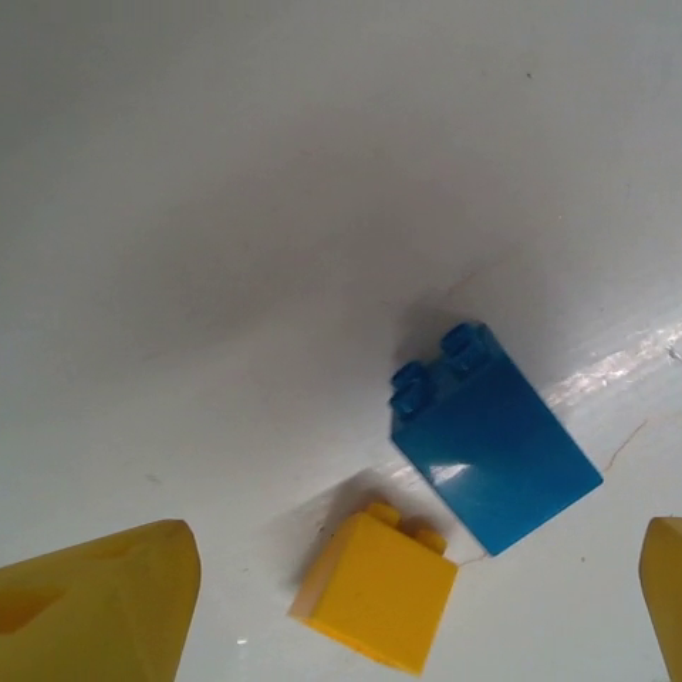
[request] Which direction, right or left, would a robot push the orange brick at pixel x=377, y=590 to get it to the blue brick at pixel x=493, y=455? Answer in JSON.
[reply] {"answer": "right"}
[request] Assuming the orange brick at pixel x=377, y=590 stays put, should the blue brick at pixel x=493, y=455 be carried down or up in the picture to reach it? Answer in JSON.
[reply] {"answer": "down"}
